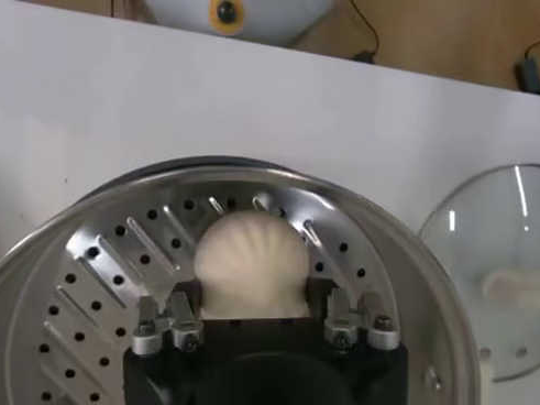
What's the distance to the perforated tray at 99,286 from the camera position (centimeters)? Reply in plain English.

Somewhere near 23.2 centimeters.

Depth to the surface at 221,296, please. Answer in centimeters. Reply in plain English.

The surface at 221,296 sits about 21.4 centimeters away.

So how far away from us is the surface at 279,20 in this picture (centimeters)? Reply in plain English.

Roughly 86.5 centimeters from the viewpoint.

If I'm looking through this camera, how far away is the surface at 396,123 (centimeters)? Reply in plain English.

I'd estimate 42.2 centimeters.

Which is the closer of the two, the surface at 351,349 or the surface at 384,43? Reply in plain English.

The surface at 351,349, I think.

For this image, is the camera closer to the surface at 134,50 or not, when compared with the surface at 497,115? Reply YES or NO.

YES

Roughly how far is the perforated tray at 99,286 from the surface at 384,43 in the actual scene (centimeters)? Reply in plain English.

117.7 centimeters

